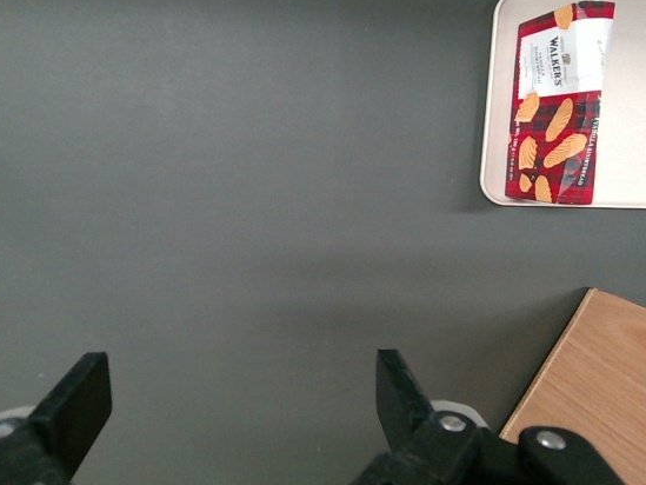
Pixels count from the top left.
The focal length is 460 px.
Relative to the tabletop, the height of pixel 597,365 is 0.079 m.
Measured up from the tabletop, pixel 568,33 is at 0.087 m.
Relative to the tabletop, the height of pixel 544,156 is 0.064 m.
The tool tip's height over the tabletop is 0.425 m.
